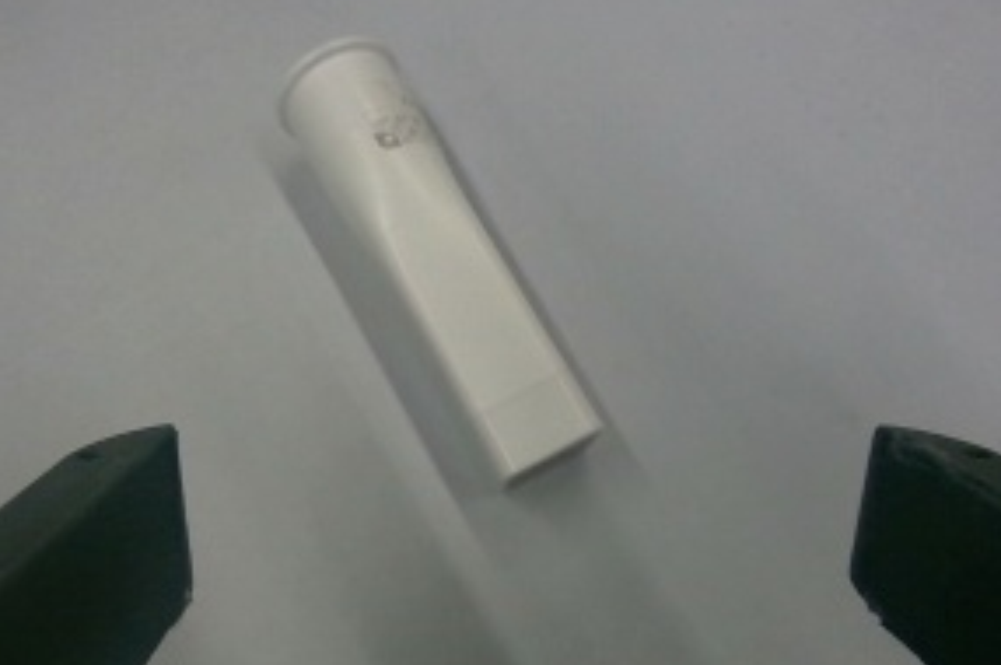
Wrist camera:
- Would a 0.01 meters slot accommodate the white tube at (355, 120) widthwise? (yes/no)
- No
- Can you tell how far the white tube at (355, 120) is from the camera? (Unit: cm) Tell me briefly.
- From the lens, the white tube at (355, 120) is about 15.0 centimeters away.
